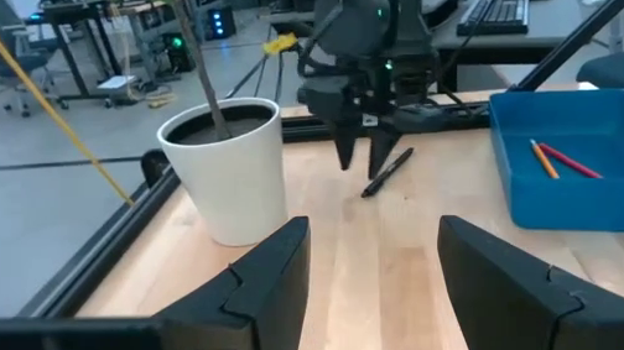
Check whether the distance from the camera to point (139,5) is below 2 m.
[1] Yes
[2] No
2
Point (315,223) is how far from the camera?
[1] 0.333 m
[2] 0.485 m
2
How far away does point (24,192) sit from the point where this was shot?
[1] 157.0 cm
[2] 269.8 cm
2
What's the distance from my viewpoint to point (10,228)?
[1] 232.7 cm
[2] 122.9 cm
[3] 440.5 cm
1
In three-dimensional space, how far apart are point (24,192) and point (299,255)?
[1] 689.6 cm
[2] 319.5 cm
2
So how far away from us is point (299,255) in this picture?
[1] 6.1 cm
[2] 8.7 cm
2
